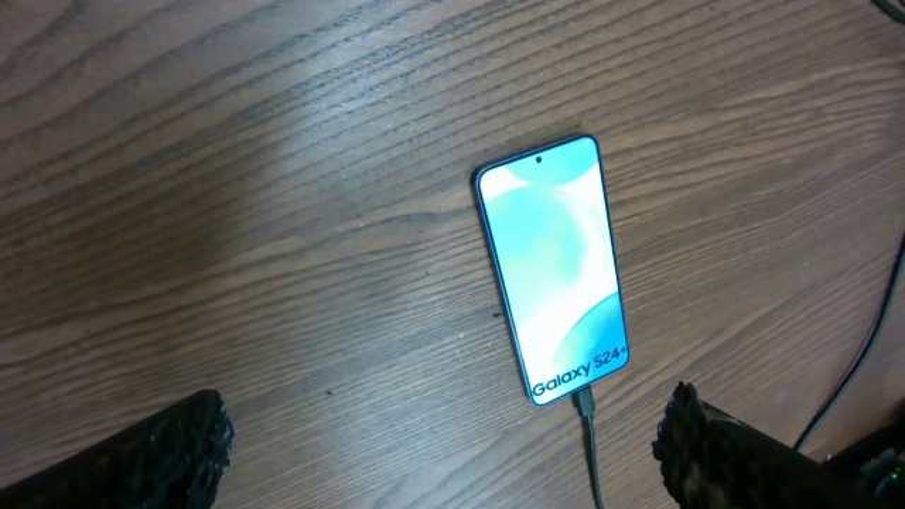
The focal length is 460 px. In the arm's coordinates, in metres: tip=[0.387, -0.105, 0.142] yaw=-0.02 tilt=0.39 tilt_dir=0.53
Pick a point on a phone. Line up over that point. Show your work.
Phone: at (539, 188)
Spot straight below the gripper: (353, 250)
Error right in the picture ≈ 0.099 m
Error up in the picture ≈ 0.029 m
Picture right, in the arm's axes = (cos(yaw), sin(yaw)) = (cos(-0.02), sin(-0.02)) = (1.000, -0.020)
Picture up, in the arm's axes = (-sin(yaw), cos(yaw)) = (0.020, 1.000)
Move = error right × picture right + error up × picture up = 0.099 × (1.000, -0.020) + 0.029 × (0.020, 1.000) = (0.100, 0.027) m
Target = tip + move = (0.387, -0.105) + (0.100, 0.027) = (0.487, -0.078) m
Distance to move = √(0.100² + 0.027²) = 0.104 m
Lined up already (within 0.02 m)? 0.104 ≥ 0.02, so no
